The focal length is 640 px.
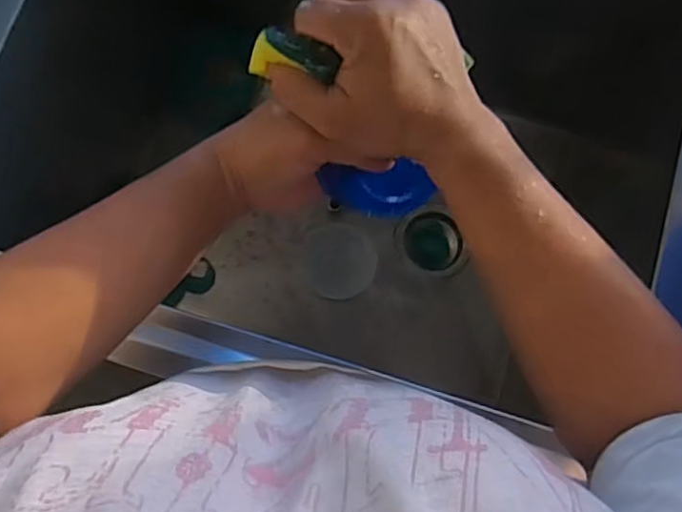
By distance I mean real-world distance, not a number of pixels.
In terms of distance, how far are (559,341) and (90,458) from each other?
231mm

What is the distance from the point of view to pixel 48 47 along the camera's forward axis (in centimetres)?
61.5

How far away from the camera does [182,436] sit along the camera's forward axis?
0.237m

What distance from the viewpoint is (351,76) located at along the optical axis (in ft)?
1.093

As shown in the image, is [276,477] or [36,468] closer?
[36,468]

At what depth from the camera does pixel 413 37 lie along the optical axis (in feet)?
1.082

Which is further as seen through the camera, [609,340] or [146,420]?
[609,340]

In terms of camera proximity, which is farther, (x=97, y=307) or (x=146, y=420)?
(x=97, y=307)

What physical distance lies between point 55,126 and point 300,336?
41.6cm

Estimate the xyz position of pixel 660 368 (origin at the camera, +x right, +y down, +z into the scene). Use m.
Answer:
(0.159, 0.056, 0.317)

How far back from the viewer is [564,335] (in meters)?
0.329

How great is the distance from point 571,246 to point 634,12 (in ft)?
1.584

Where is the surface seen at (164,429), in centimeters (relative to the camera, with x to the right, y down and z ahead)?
(-6.6, 6.5, 23.6)

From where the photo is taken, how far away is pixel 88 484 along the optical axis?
0.202m

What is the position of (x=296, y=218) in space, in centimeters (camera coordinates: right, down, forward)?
(-6.5, -5.3, 92.5)

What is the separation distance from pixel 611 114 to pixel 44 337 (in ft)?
2.205

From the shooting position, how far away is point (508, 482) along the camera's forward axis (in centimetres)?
22.2

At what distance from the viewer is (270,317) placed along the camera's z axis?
0.895m

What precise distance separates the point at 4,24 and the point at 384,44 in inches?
16.21

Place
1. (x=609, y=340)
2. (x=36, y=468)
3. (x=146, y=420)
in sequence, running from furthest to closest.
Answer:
1. (x=609, y=340)
2. (x=146, y=420)
3. (x=36, y=468)

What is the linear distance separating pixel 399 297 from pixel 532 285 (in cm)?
54.8

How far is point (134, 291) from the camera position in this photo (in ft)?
1.178

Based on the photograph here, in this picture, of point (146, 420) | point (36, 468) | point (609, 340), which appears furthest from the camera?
point (609, 340)
